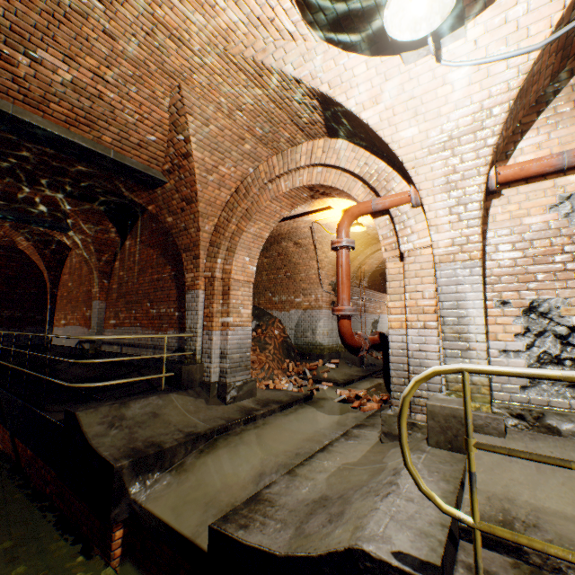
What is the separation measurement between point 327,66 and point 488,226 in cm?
266

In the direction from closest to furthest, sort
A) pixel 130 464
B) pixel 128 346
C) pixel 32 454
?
pixel 130 464 < pixel 32 454 < pixel 128 346

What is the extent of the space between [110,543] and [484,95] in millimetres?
6425

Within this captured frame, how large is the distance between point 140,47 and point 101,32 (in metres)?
0.39

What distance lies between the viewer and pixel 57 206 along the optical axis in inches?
301

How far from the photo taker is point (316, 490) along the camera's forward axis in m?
2.72

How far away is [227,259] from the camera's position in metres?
6.06

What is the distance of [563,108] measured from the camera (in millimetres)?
3117

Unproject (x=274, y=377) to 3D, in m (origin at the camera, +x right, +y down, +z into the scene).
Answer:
(-0.40, 2.75, 8.76)

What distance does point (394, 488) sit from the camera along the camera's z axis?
2.22 metres

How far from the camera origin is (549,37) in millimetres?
2553

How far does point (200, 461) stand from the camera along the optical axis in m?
3.90

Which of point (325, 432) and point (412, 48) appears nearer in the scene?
point (412, 48)

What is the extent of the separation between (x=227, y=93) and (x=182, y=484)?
5.20 metres

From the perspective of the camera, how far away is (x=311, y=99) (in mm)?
3891

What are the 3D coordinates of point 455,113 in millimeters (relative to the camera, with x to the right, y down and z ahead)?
(1840, -1909, 3156)

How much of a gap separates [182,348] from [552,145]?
6987 millimetres

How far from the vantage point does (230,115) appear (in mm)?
4500

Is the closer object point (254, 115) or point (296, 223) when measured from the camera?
point (254, 115)

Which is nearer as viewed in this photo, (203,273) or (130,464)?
(130,464)

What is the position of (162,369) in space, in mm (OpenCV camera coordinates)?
(-2936, 1926, 6734)

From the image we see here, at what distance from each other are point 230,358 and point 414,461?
12.9 ft

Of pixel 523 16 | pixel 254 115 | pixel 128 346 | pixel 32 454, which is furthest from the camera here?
pixel 128 346
